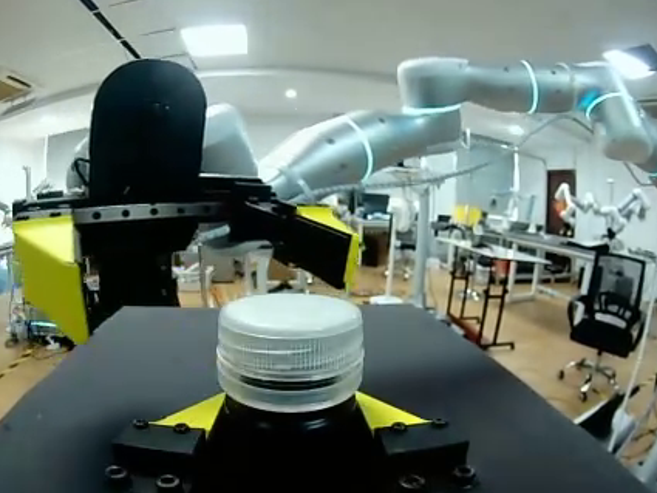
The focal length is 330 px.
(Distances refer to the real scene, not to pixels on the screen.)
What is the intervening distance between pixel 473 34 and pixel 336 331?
3.002 meters

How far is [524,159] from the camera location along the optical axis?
4.689 meters

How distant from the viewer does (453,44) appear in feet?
7.714

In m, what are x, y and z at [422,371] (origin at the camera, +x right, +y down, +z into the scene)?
(0.137, 0.172, 0.425)

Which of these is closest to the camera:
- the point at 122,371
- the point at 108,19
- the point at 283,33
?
the point at 122,371

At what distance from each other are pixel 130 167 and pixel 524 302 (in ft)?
14.778

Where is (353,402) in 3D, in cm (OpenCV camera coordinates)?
(0.9, 4.8, 9.4)

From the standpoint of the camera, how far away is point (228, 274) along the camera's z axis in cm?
326.2

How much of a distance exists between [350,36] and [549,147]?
4158 mm

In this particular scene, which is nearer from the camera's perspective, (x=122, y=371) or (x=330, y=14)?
(x=122, y=371)

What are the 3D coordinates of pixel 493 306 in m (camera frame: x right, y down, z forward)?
(1.883, 0.637, 3.322)

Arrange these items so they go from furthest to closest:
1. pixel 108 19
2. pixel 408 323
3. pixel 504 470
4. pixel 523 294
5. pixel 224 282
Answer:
1. pixel 523 294
2. pixel 224 282
3. pixel 108 19
4. pixel 408 323
5. pixel 504 470

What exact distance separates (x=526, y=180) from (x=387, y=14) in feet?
13.041

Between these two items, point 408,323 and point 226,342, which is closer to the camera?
point 226,342

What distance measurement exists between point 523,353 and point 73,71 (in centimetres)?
475.7

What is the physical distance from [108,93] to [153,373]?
14.69 inches

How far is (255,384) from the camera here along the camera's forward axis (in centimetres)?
8.1

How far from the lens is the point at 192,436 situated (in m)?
0.070

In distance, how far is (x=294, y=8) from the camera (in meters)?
1.926

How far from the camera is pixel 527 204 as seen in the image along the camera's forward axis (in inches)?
178.72

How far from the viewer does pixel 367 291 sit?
3573 mm

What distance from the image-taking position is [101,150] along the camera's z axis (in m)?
0.127

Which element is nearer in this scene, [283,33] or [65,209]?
[65,209]
